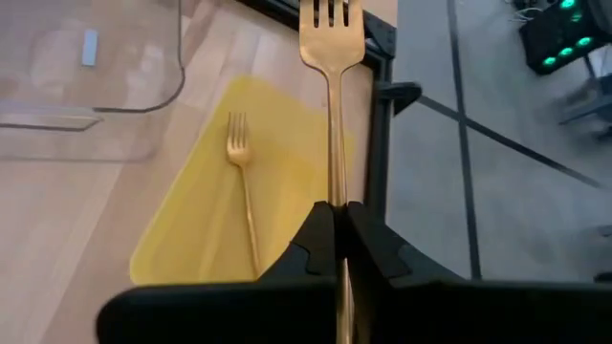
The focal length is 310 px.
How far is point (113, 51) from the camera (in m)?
0.292
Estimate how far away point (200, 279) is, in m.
0.259
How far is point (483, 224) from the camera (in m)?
1.668
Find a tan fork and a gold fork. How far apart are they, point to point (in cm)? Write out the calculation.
Tan fork: at (332, 42), depth: about 12.3 cm
Gold fork: at (239, 148), depth: about 30.1 cm
Offset across the image: about 7.9 cm
Depth offset = 30.1 - 12.3 = 17.8 cm
Straight-line distance = sqrt(offset across the image^2 + depth offset^2) = sqrt(7.9^2 + 17.8^2) = 19.5 cm
